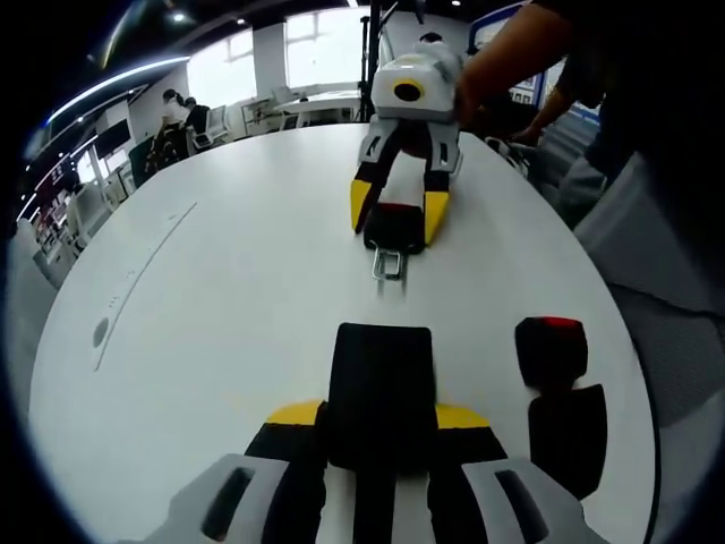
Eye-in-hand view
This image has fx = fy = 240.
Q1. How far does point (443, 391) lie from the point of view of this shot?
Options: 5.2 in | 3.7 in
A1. 5.2 in

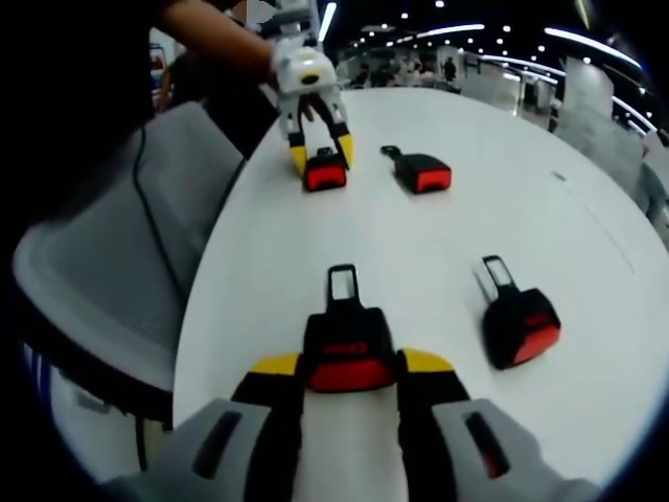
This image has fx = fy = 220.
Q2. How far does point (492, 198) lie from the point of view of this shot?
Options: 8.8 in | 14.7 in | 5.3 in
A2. 8.8 in

